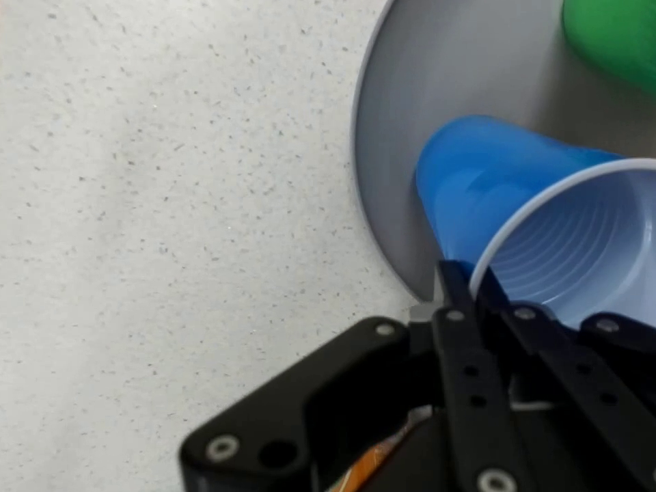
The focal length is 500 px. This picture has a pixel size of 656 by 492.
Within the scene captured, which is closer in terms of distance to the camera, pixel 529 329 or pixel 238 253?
pixel 529 329

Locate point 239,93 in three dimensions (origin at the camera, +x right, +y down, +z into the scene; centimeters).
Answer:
(-4.4, -7.7, 25.4)

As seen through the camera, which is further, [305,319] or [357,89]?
[305,319]

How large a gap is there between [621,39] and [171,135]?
0.209 metres

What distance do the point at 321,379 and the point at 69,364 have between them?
28.7 cm

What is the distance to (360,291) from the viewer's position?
0.307m

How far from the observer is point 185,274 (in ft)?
0.993

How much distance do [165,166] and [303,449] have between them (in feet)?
0.719

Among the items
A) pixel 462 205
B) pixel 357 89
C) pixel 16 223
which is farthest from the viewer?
pixel 16 223

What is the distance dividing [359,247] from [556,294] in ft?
0.394

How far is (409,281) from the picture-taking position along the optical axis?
0.947ft

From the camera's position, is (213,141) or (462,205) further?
(213,141)

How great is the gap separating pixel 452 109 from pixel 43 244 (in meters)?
0.237

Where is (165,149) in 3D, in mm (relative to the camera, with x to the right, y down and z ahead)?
(-84, -51, 268)

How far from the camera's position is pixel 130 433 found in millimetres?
361

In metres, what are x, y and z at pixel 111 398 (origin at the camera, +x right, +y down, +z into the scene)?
(-0.143, 0.101, 0.347)

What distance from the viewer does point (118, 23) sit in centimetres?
24.1

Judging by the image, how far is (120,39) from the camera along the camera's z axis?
244mm

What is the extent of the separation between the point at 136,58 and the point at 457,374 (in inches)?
8.85

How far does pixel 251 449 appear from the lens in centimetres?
8.5

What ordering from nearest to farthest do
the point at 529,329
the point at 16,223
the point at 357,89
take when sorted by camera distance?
the point at 529,329
the point at 357,89
the point at 16,223

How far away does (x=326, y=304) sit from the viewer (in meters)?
0.312

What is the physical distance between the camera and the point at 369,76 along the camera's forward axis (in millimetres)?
240
